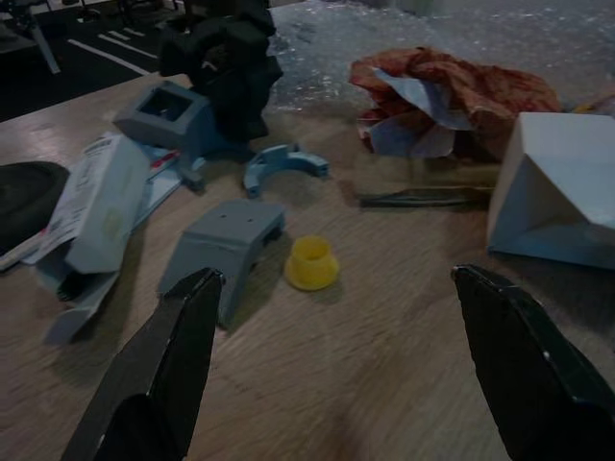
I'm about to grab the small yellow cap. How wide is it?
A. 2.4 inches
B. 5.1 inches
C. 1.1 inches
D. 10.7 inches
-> C
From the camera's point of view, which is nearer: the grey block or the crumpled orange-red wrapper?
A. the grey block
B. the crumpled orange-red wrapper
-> A
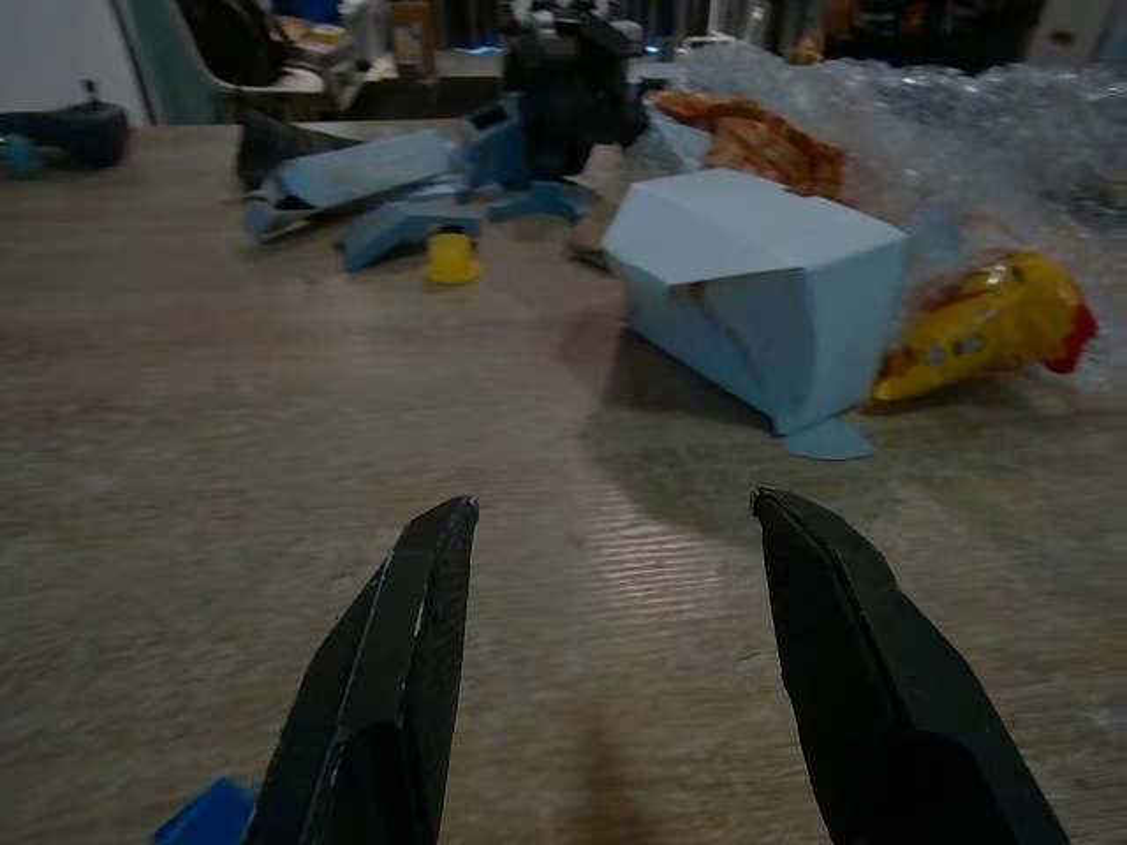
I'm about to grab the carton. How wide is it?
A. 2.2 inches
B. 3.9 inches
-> B
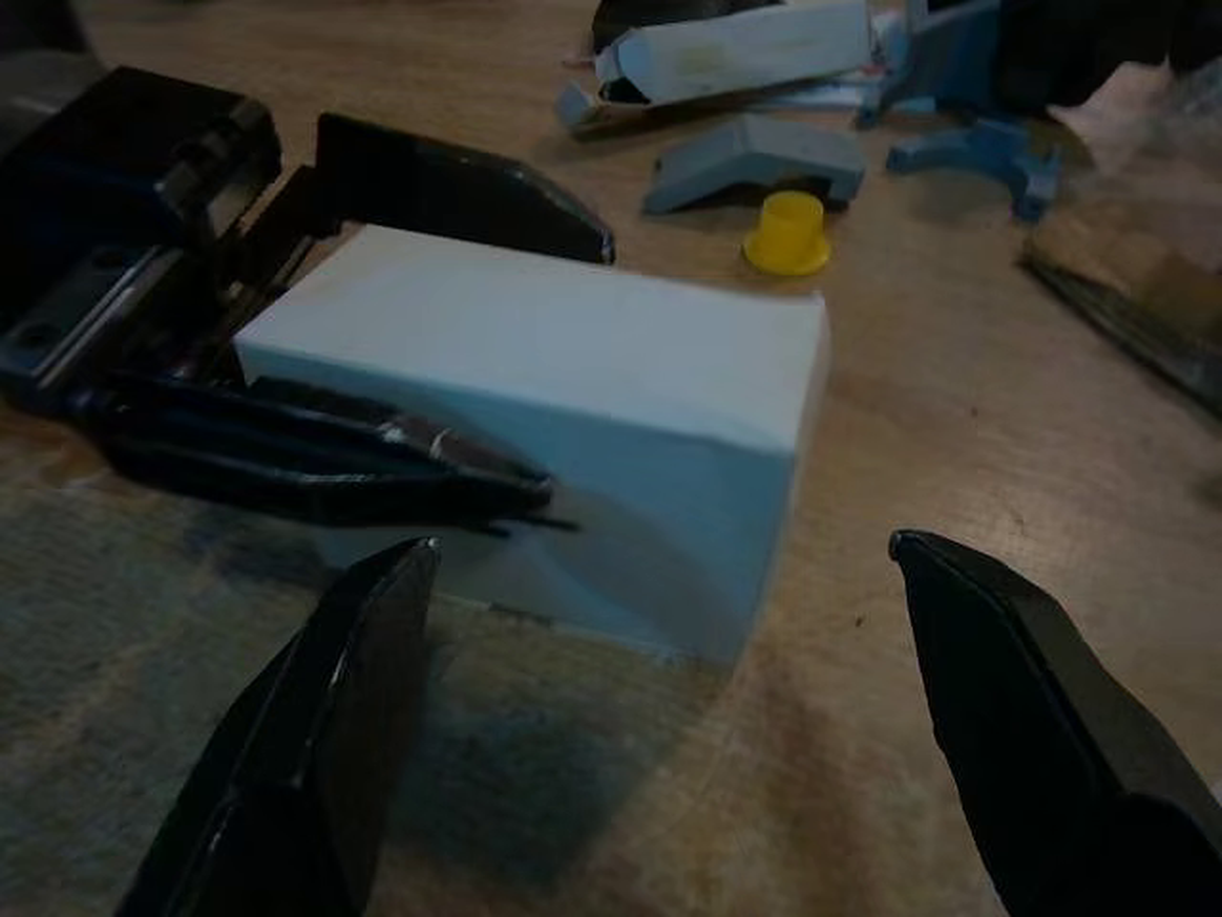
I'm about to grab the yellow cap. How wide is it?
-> 1.0 inches
